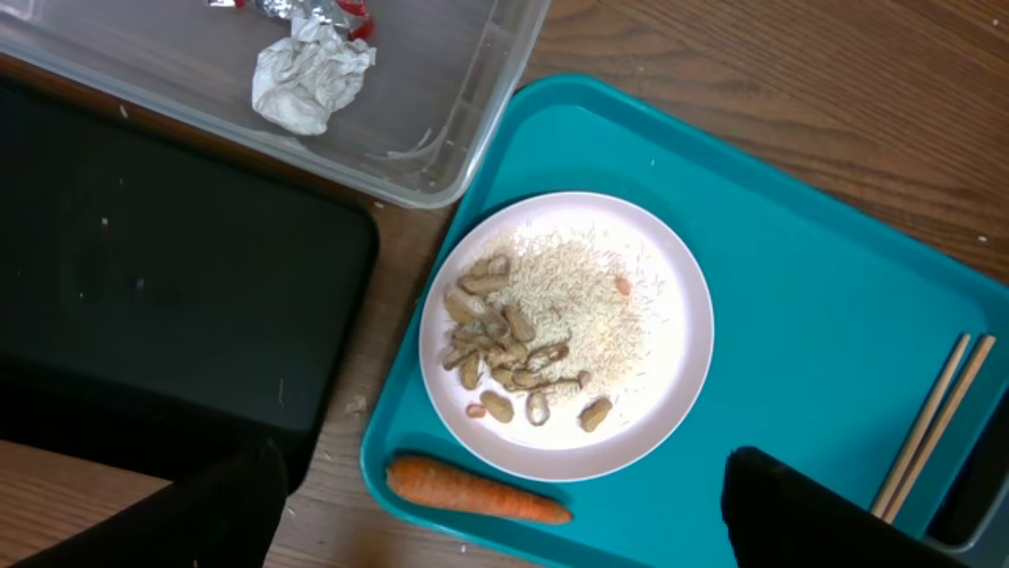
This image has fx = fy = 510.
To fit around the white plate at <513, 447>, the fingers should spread 0.186 m.
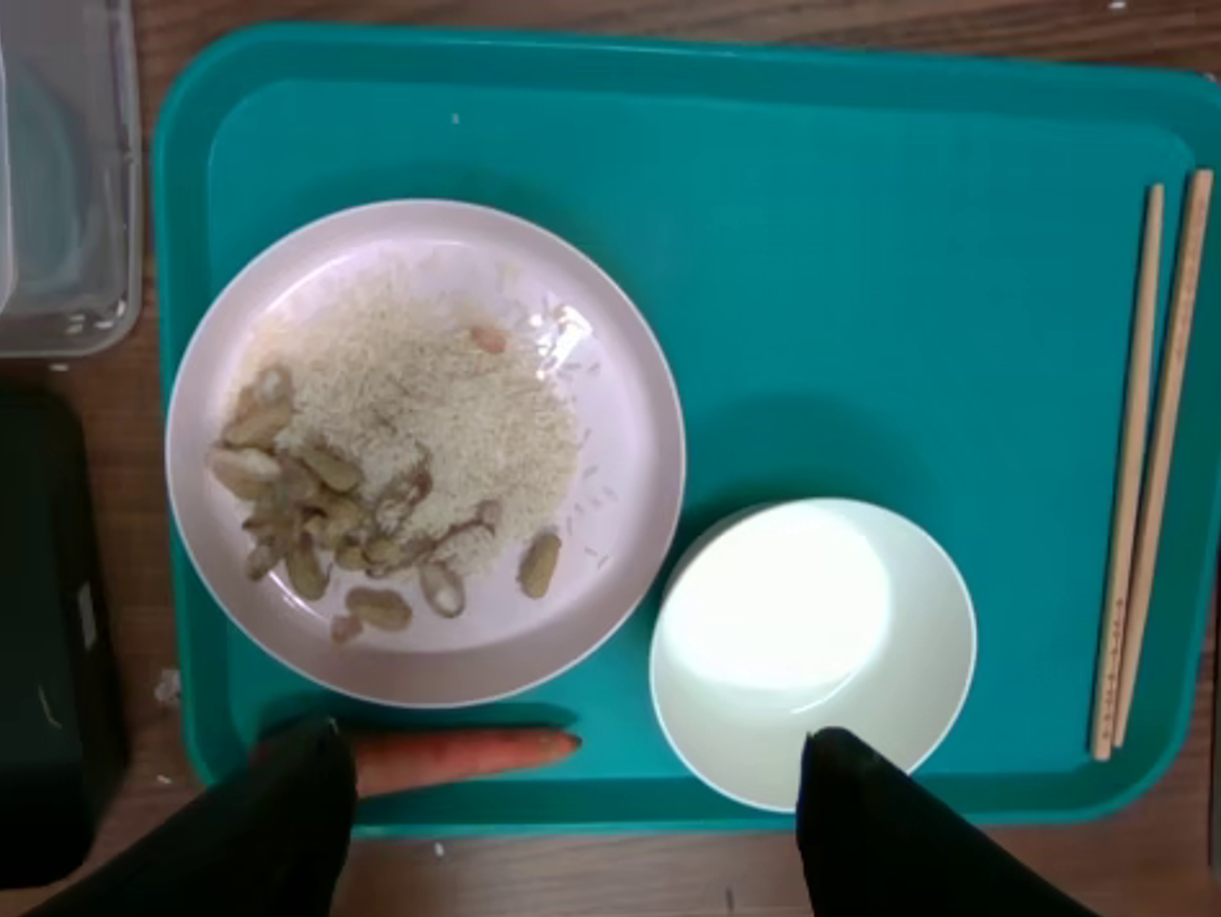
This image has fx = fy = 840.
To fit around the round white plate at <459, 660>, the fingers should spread 0.185 m.
